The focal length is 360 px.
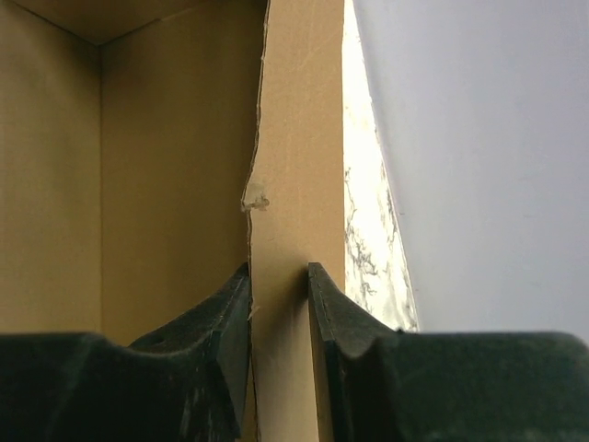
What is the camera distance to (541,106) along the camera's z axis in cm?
38.1

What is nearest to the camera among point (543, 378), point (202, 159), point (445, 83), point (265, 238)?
point (543, 378)

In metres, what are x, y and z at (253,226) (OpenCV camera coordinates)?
(-0.015, 0.001, 0.123)

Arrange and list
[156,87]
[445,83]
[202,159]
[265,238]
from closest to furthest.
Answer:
[265,238], [202,159], [156,87], [445,83]

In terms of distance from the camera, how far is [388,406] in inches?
1.52

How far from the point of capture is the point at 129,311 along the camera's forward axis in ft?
0.763

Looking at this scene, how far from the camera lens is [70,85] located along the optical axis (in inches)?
9.33

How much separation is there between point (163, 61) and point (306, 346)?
0.600 feet

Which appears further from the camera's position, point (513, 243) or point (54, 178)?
point (513, 243)

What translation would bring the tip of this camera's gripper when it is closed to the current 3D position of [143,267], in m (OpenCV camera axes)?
(-0.091, 0.008, 0.075)

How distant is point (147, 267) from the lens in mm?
221

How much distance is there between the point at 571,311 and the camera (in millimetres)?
428

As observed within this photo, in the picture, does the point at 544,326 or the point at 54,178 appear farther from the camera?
the point at 544,326

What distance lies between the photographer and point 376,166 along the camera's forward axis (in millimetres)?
498

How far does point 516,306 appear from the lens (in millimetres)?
470

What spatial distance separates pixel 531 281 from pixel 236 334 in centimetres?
46.6

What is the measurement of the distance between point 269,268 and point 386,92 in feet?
1.419

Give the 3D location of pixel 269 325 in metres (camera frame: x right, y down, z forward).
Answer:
(-0.010, 0.035, 0.124)

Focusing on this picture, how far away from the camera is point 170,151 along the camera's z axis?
0.210 m

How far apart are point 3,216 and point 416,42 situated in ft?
1.489

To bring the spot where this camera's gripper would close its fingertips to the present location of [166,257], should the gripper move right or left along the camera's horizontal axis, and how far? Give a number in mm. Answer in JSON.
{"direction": "left", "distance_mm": 72}

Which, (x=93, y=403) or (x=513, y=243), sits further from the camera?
(x=513, y=243)

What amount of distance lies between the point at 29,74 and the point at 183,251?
0.492 feet

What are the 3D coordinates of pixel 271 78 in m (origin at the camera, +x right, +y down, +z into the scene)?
(-0.009, -0.052, 0.129)

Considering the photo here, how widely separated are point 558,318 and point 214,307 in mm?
496

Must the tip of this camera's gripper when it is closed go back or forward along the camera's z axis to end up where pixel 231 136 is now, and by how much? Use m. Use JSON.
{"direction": "forward", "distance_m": 0.034}

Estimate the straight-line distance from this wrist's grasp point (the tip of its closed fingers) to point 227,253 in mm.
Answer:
47
